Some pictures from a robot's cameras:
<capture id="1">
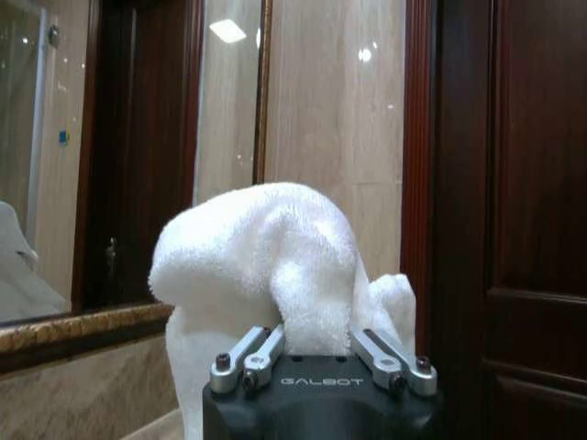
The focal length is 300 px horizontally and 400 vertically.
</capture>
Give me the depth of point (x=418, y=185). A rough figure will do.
The z-distance from the camera to point (x=418, y=185) is 73 cm.
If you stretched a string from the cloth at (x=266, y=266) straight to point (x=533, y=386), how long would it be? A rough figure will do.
The vector from the cloth at (x=266, y=266) to point (x=533, y=386) has a length of 80 cm.
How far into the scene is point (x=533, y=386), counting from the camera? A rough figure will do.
The scene depth at point (x=533, y=386) is 70 cm.
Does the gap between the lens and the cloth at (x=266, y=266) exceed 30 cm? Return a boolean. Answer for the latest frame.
False
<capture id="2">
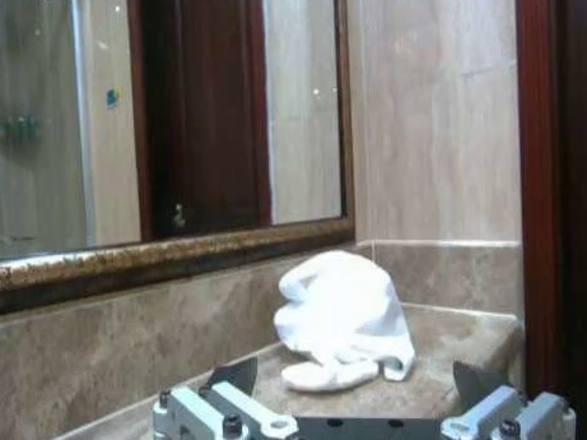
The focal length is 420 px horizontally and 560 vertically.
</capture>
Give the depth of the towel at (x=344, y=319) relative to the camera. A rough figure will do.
From where the picture was taken, the towel at (x=344, y=319) is about 68 cm away.
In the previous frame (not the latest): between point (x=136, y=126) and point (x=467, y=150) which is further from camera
Of point (x=136, y=126) and point (x=467, y=150), the camera is farther from point (x=136, y=126).
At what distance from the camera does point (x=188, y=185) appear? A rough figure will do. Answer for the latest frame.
Point (x=188, y=185) has a depth from the camera of 169 cm.
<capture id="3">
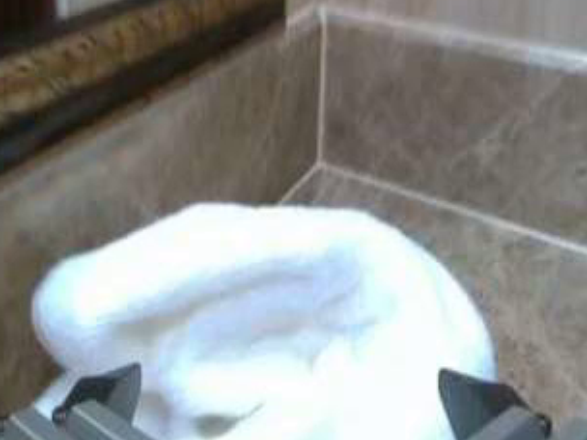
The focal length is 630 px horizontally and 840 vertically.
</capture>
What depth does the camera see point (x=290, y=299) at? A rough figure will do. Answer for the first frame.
The z-distance from the camera to point (x=290, y=299) is 19 cm.
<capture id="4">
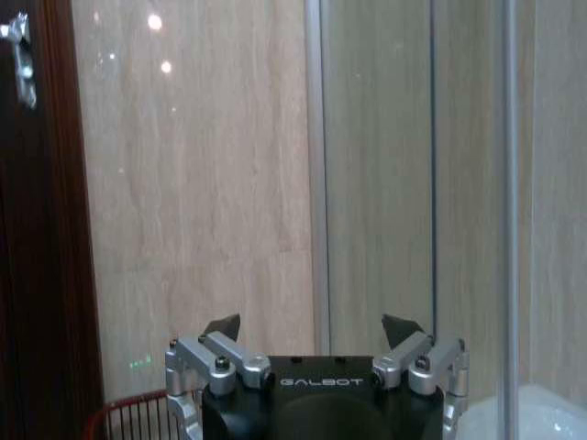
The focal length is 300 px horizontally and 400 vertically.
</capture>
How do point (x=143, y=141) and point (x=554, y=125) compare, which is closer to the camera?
Point (x=143, y=141) and point (x=554, y=125) differ in depth, and the closer of them is point (x=143, y=141).
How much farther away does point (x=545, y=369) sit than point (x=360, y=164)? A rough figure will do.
Subtracting the depth of point (x=360, y=164) from that of point (x=545, y=369) gives 40 cm.
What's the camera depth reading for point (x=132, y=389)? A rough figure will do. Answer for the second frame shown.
Along the camera's viewing axis, point (x=132, y=389) is 60 cm out.
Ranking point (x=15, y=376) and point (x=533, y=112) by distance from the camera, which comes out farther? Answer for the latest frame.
Of point (x=15, y=376) and point (x=533, y=112), the camera is farther from point (x=533, y=112).
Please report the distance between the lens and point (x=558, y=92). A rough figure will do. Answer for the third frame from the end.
From the lens, point (x=558, y=92) is about 79 cm away.
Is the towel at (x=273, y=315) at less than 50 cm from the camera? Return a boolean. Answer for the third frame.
True
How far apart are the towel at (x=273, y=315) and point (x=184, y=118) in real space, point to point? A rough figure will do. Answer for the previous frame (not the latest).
Measured in 3D, the distance from the towel at (x=273, y=315) to point (x=184, y=118) is 17 cm.
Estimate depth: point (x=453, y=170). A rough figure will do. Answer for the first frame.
Measured from the camera, point (x=453, y=170) is 80 cm away.
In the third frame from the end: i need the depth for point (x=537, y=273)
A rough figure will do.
Point (x=537, y=273) sits 80 cm from the camera.
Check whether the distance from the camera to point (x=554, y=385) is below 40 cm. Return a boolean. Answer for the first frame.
False
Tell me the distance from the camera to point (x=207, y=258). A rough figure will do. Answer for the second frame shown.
The distance from the camera to point (x=207, y=258) comes out to 69 cm.
